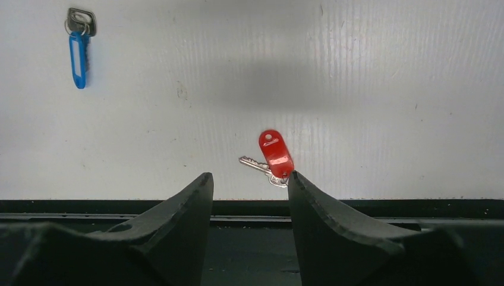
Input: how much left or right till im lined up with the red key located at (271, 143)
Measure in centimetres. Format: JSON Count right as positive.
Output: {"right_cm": 1.9}
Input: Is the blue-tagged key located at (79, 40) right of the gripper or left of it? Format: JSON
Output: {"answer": "left"}
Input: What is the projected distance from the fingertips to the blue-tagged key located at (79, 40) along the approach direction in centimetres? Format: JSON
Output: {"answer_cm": 12.8}
